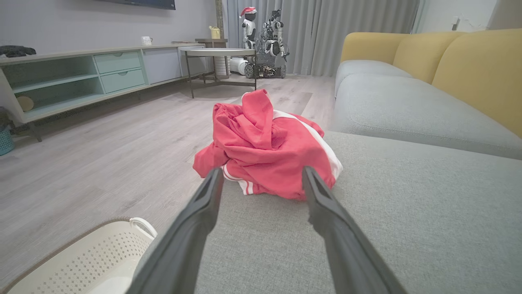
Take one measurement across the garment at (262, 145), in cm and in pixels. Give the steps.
Real size ~ 19.0 cm
Opposite edges: (213, 125), (337, 176)
Size in the image = sqrt((337 - 213)**2 + (176 - 125)**2) = 134 px
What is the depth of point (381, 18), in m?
2.926
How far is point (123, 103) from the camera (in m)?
1.956
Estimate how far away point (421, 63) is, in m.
1.534
